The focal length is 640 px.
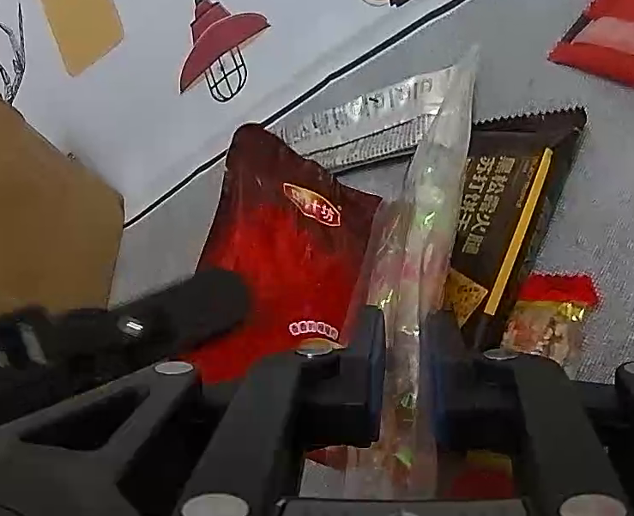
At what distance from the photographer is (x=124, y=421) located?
0.280ft

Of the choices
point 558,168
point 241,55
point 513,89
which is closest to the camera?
point 558,168

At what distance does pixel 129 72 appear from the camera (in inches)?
17.14

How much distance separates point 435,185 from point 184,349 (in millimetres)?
80

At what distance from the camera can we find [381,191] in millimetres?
267

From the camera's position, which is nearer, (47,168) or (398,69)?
(398,69)

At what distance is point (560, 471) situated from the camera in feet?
0.21

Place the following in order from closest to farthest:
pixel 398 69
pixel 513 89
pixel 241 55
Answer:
1. pixel 513 89
2. pixel 398 69
3. pixel 241 55

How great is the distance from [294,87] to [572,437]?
314mm

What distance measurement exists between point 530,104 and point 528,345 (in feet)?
0.35

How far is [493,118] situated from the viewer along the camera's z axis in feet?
0.80

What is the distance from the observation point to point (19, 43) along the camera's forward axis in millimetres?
481

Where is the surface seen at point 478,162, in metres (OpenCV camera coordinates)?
(0.056, -0.033, 0.217)

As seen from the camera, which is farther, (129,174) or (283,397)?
(129,174)

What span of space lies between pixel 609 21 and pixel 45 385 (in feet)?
0.77

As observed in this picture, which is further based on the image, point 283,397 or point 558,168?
point 558,168

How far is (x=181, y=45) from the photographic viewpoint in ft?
1.35

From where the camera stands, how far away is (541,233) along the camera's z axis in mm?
201

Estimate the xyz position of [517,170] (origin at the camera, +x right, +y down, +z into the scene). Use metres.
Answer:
(0.067, -0.029, 0.205)

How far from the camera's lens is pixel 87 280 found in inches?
15.62

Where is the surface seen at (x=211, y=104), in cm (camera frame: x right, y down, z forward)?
(-6.9, -9.6, 39.9)

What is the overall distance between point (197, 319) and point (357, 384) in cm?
8.4

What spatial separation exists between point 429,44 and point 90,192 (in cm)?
25.7
